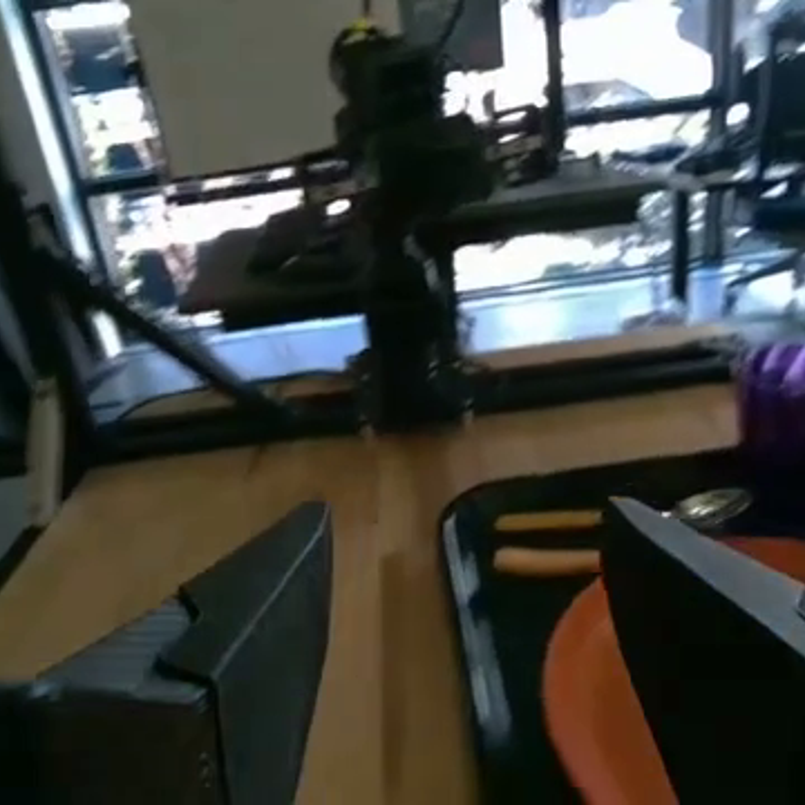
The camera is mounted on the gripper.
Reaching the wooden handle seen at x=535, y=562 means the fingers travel 8 cm right, 24 cm down and 36 cm forward.
